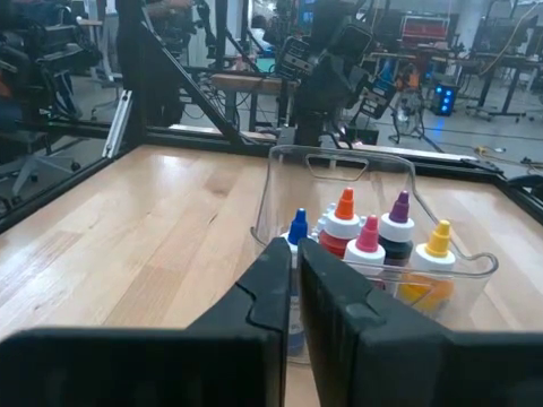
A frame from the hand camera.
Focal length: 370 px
Input: What's the distance from my viewpoint to the surface at column 503, row 375?
a) 1.4 inches b) 0.3 inches c) 0.7 inches d) 0.2 inches
Output: a
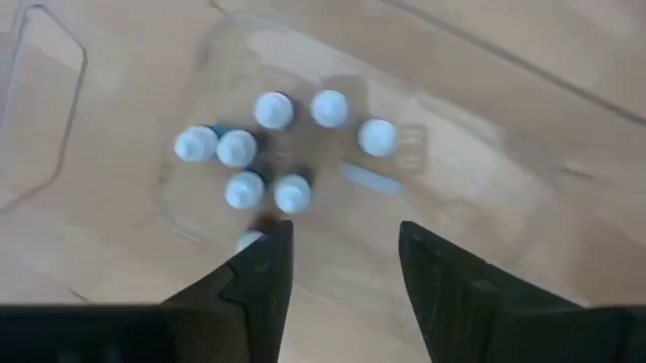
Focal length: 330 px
Input: What's the distance from my viewpoint to the surface at column 468, row 169?
a) 16.5 inches b) 7.9 inches c) 34.3 inches
Output: b
